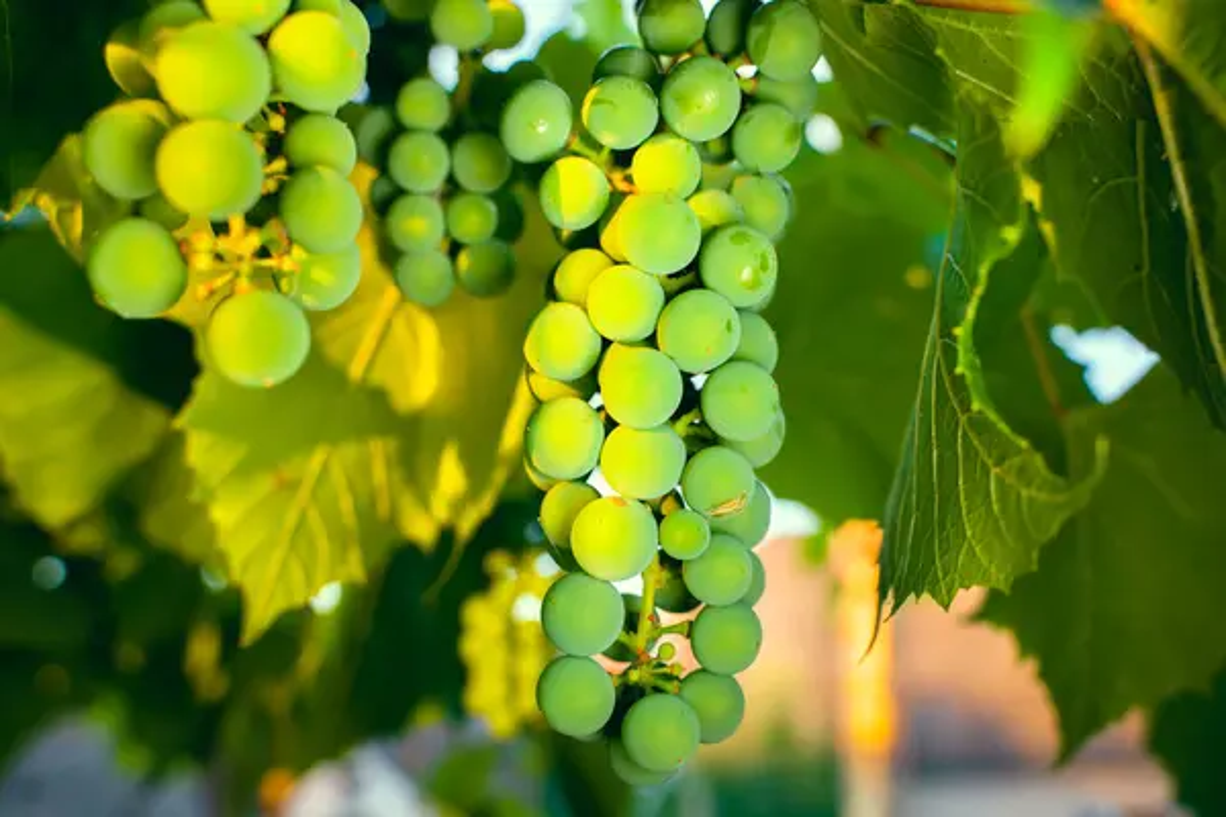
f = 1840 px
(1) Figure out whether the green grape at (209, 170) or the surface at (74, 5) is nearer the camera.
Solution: the green grape at (209, 170)
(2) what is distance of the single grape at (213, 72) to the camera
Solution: about 230mm
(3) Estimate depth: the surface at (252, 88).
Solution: about 233mm
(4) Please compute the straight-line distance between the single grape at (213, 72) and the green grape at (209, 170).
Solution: about 12mm
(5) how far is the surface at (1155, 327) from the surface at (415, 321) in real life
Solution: about 132mm
